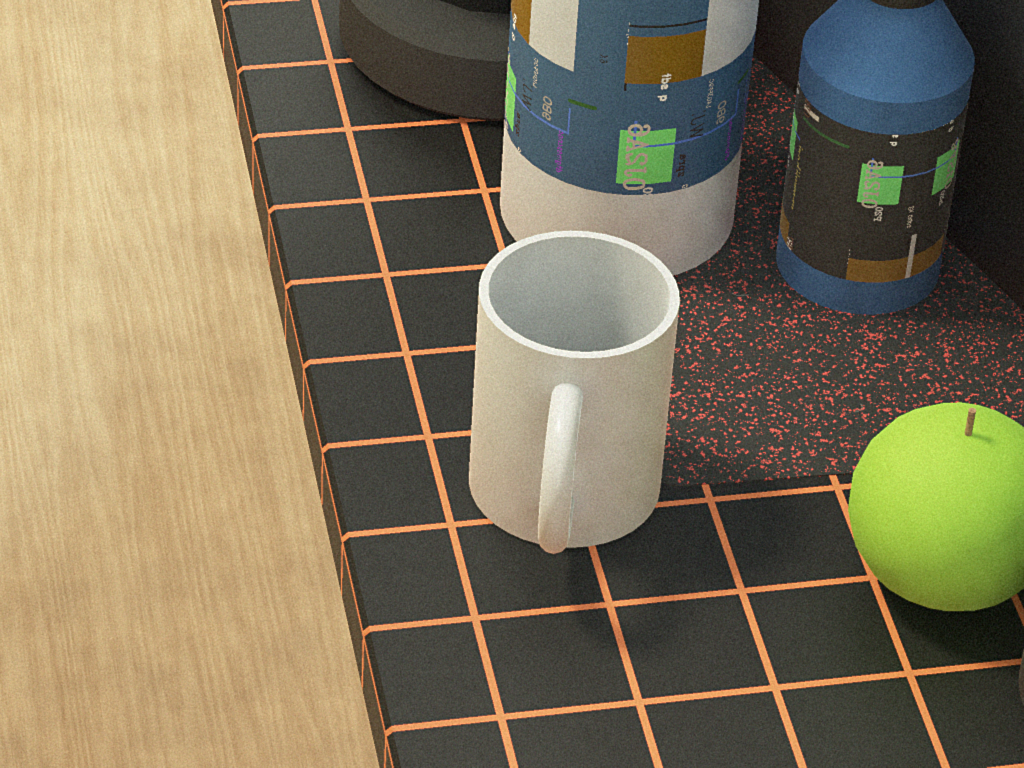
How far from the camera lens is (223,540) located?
7.829 ft

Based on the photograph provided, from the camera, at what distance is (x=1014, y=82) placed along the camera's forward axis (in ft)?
3.952

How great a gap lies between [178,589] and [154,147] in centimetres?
50.7

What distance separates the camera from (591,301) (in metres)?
1.147

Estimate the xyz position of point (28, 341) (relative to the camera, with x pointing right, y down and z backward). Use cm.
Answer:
(-36.1, -3.2, -253.9)

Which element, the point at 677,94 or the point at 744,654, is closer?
the point at 744,654

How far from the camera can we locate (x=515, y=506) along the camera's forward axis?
113.1cm

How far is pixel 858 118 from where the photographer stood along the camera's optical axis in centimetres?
118.3

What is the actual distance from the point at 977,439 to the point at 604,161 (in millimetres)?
192

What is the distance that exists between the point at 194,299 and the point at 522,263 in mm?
1477

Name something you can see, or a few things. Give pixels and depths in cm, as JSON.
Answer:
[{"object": "mug", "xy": [571, 410], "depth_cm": 107.8}]

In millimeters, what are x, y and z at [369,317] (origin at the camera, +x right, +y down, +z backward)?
(-51, -24, -1223)

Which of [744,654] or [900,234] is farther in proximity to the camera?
[900,234]

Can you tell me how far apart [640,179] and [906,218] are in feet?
0.314

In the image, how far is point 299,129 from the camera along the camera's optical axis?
1.307 metres

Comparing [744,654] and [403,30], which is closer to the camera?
[744,654]

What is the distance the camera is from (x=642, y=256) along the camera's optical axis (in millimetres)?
1124

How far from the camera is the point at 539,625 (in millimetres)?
1109
